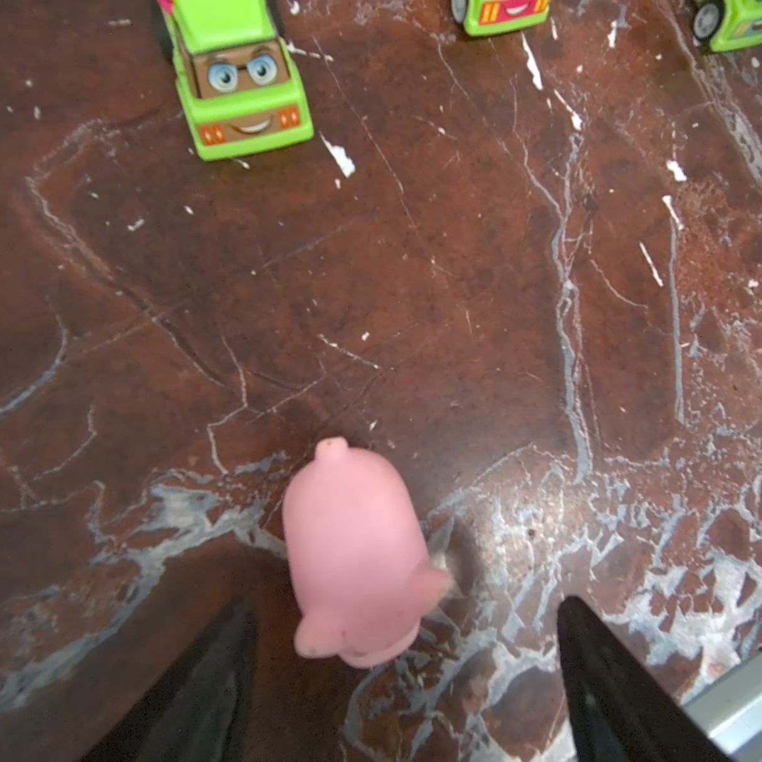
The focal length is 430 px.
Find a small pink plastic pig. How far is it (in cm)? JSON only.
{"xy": [369, 583], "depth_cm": 9.0}
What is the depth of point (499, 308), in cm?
13.1
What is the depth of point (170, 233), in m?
0.112
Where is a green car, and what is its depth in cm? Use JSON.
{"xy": [242, 96], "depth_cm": 10.1}
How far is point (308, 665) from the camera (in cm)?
10.9
